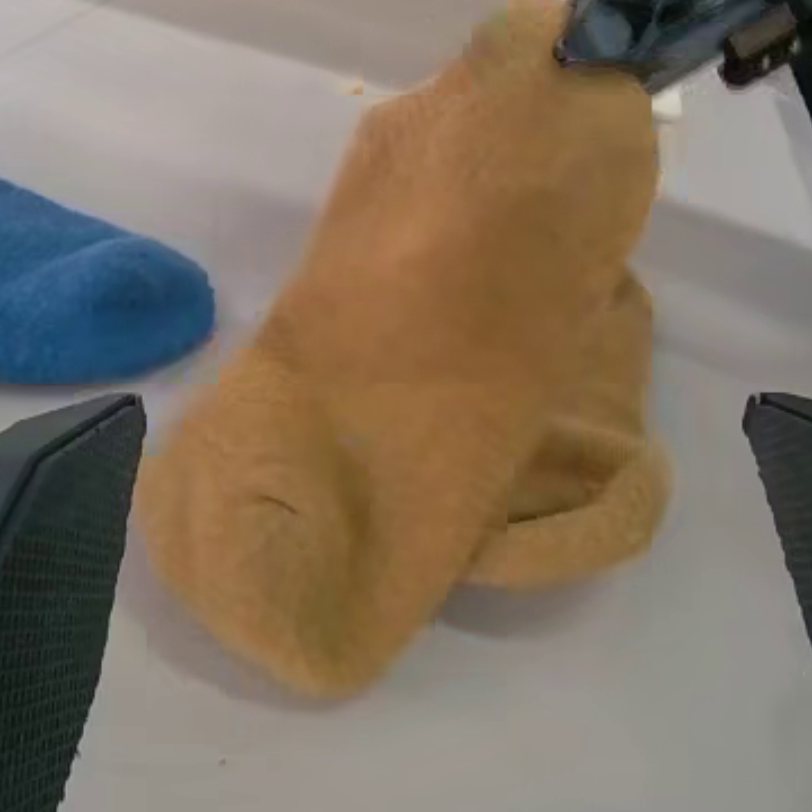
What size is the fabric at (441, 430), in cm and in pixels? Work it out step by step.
Actual size ~ 14.2 cm
Edge pixels: (284, 679), (649, 104)
Size in pixels = sqrt((649 - 284)**2 + (679 - 104)**2) = 681 px
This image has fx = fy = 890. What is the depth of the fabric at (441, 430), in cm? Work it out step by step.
Depth = focal length * actual size / size in pixels = 890 * 14.2 / 681 = 18.6 cm
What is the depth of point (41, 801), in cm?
7.3
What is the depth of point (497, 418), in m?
0.193
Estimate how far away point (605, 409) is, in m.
0.253
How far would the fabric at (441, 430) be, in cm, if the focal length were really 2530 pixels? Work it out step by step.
Depth = focal length * actual size / size in pixels = 2530 * 14.2 / 681 = 52.8 cm
